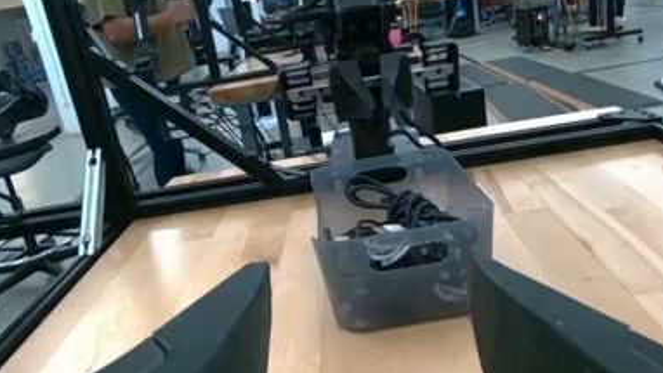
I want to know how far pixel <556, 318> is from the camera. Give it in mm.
About 79 millimeters from the camera.
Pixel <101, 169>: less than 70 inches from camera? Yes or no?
Yes.
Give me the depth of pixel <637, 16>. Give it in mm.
The camera is 4781 millimeters from pixel <637, 16>.
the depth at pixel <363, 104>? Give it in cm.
I'd say 54.6 centimeters.
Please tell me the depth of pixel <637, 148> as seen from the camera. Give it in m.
Around 0.704 meters.
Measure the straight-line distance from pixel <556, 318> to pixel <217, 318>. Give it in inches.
Just about 1.9 inches.
